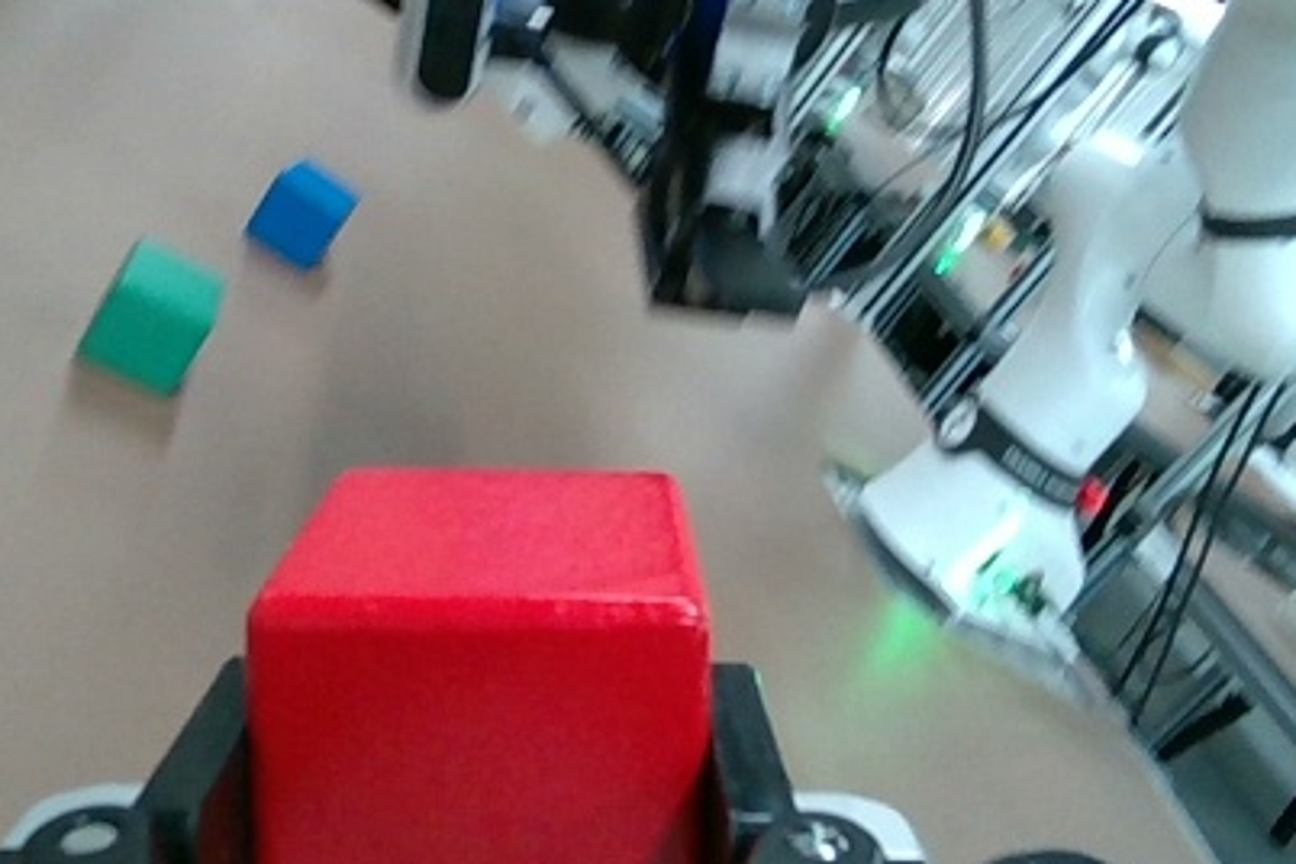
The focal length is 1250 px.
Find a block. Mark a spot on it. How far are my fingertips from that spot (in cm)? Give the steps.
Where the fingertips would meet: at (486, 728), depth ≈ 16.4 cm
Block: at (478, 646), depth ≈ 13.1 cm
Forward = object depth − fingertip depth = 13.1 − 16.4 = -3.3 cm
Right of the fingertips ≈ 0.1 cm
Down from the fingertips ≈ -2.1 cm
Straight-line distance = √(forward² + right² + down²) = √((-3.3)² + 0.1² + (-2.1)²) = 3.9 cm
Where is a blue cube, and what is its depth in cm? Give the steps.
Pixel: (307, 201)
Edges: (276, 254), (328, 172)
Span in the image = √((328 − 276)² + (254 − 172)²) = 97 px
True span ≈ 6.7 cm
Distance = focal length × true span ÷ span in the image = 1250 × 6.7 ÷ 97 = 86.3 cm
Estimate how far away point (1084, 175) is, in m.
1.022
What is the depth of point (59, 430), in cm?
57.0
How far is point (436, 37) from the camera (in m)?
0.396
